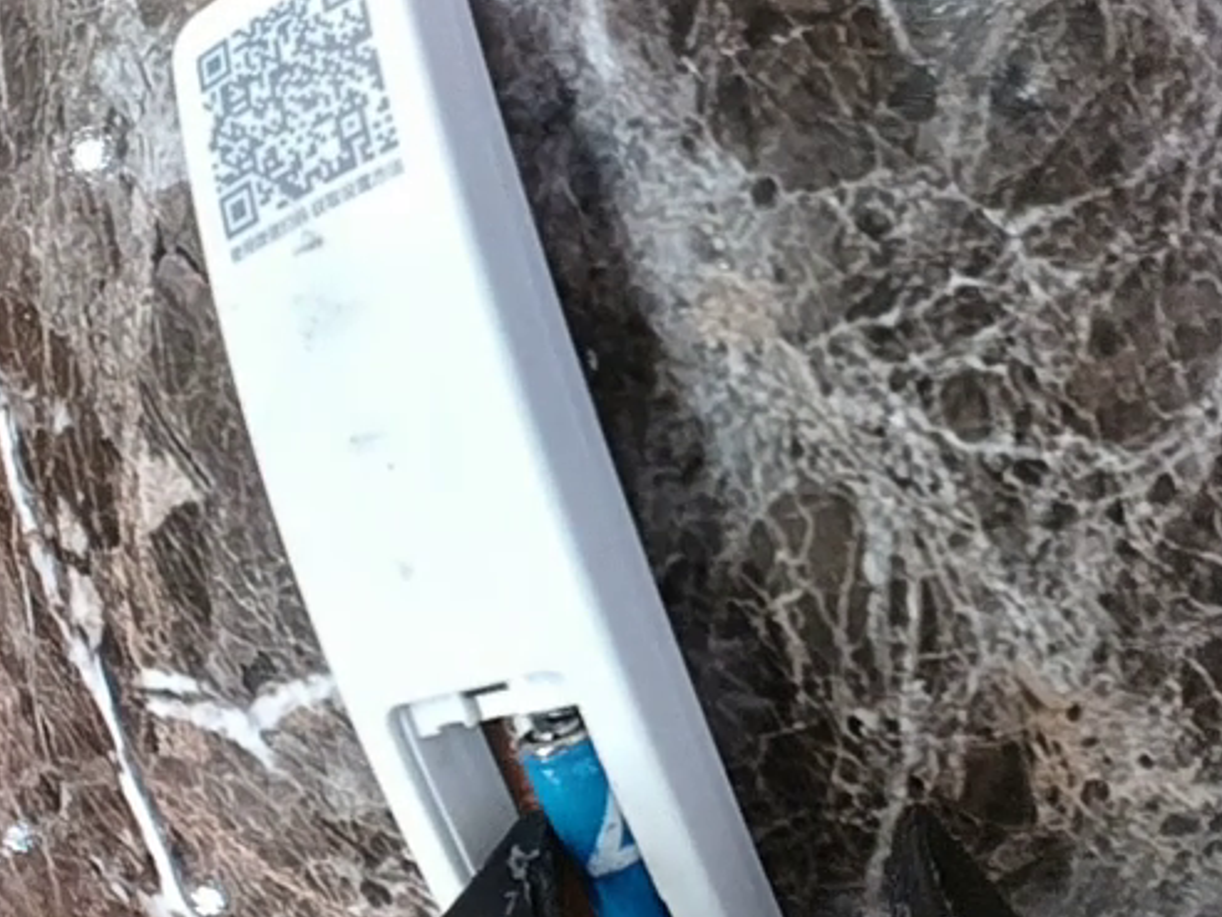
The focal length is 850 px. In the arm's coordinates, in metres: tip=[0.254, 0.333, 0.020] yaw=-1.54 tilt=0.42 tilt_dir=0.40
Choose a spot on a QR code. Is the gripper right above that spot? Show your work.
QR code: pixel (291, 88)
Going straight down, the gripper lands at: (727, 845)
Gap right in the image ≈ -0.046 m
Gap up in the image ≈ 0.088 m
Image right, in the arm's axes = (cos(yaw), sin(yaw)) = (cos(-1.54), sin(-1.54)) = (0.031, -1.000)
Image up, in the arm's axes = (-sin(yaw), cos(yaw)) = (1.000, 0.031)
Move = gap right × image right + gap up × image up = -0.046 × (0.031, -1.000) + 0.088 × (1.000, 0.031) = (0.087, 0.049) m
New position = tip + move = (0.254, 0.333) + (0.087, 0.049) = (0.341, 0.382) m
Length of the move = √(0.087² + 0.049²) = 0.100 m
Lined up (within 0.02 m)? 0.100 ≥ 0.02, so no
